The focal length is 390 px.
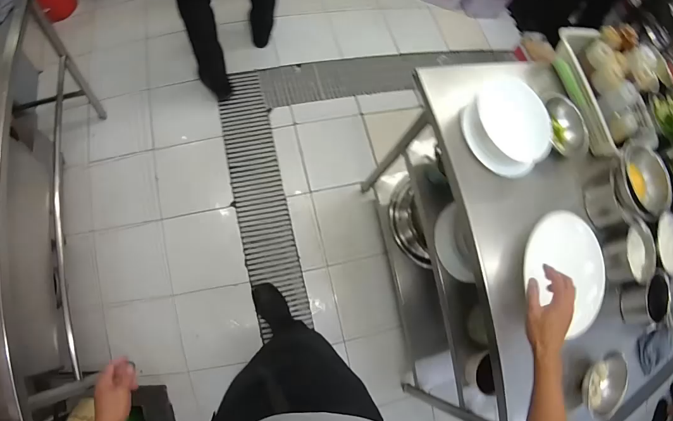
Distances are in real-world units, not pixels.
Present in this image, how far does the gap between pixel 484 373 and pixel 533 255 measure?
0.394m

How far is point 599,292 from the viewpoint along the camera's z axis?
0.676 meters

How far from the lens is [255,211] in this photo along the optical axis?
1.453 meters

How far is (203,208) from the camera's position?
55.00 inches

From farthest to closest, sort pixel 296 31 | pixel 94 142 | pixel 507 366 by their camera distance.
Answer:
pixel 296 31, pixel 94 142, pixel 507 366

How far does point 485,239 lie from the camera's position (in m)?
0.725

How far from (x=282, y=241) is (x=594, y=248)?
1.075m

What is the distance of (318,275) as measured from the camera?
1.455m

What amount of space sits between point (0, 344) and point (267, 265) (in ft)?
3.344

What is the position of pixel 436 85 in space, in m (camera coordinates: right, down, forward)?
(0.219, -0.260, 0.783)

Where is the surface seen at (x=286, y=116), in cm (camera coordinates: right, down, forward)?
(-20.3, -38.5, 155.8)

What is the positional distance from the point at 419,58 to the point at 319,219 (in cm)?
94.9

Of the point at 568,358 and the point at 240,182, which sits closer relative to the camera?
the point at 568,358

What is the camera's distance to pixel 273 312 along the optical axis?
1.390 m

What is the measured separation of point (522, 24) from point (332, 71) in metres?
1.375

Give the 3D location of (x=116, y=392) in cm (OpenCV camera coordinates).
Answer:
(-32.8, 29.1, 48.4)

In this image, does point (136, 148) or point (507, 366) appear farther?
point (136, 148)

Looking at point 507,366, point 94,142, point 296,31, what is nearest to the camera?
point 507,366

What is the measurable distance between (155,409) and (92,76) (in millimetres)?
1459

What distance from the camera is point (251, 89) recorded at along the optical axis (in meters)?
1.563

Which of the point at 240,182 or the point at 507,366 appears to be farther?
the point at 240,182

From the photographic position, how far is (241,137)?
151.2cm

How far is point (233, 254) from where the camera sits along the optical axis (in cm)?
139.0
